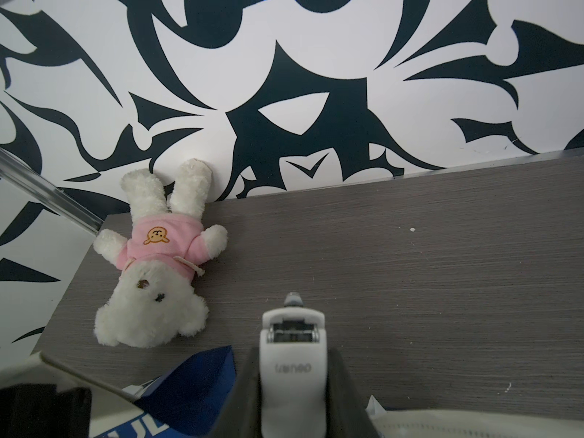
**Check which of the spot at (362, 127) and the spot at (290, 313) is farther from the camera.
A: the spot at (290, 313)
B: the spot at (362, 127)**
B

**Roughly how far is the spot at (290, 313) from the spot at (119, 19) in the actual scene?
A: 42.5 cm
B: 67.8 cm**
A

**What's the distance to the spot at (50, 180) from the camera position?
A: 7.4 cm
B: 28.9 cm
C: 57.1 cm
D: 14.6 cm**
C

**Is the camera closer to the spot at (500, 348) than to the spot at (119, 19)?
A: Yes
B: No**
A

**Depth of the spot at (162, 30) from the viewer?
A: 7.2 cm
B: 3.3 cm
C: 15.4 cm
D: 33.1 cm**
D

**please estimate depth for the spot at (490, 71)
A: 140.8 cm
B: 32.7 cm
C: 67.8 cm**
B

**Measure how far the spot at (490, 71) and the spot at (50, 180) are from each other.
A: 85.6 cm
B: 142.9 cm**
A

